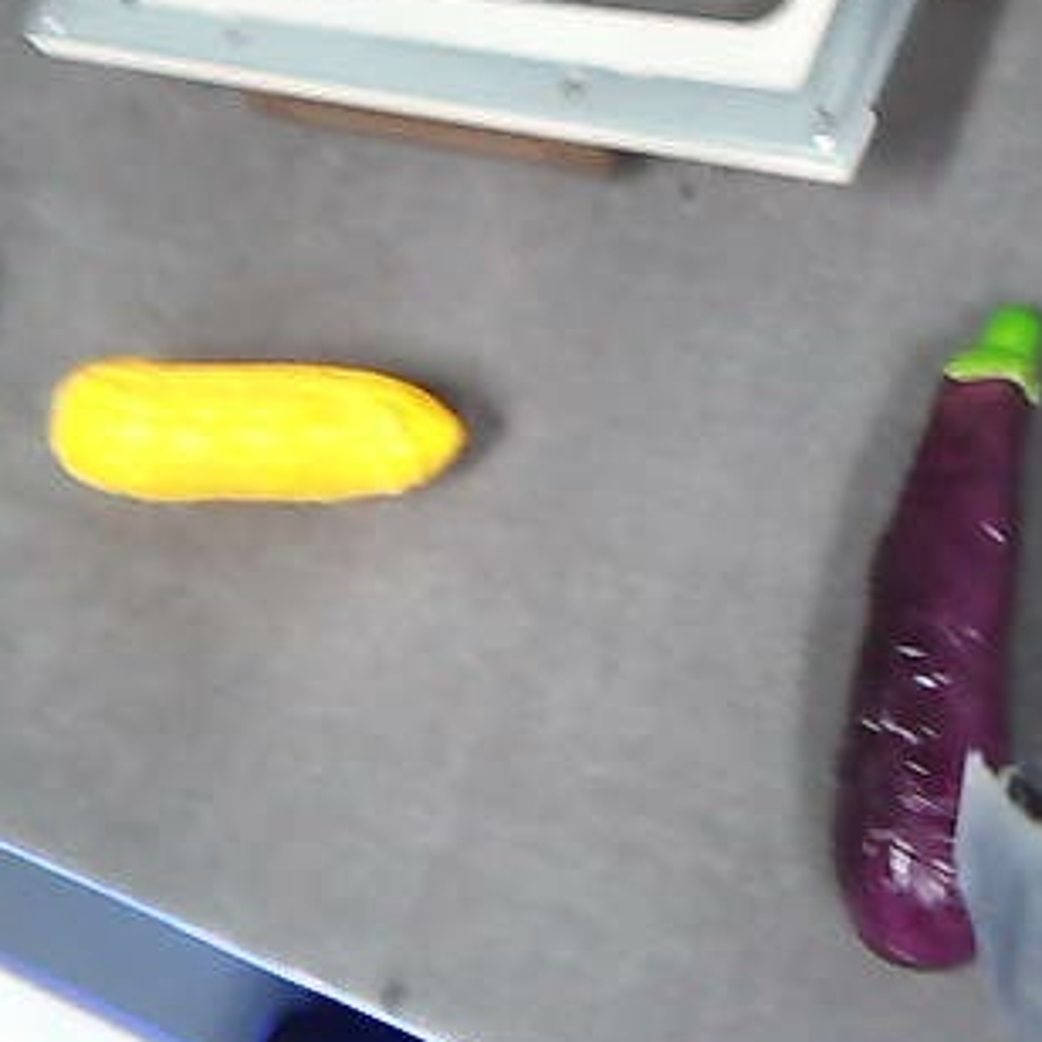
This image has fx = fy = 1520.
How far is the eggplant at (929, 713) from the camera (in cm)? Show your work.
Actual span ≈ 15.3 cm
Edges: (890, 961), (987, 353)
Span in the image = √((987 - 890)² + (961 - 353)²) = 616 px
Distance = focal length × actual span / span in the image = 1520 × 15.3 / 616 = 37.8 cm
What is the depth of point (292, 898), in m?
0.44
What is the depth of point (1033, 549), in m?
0.39
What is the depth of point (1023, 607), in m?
0.39
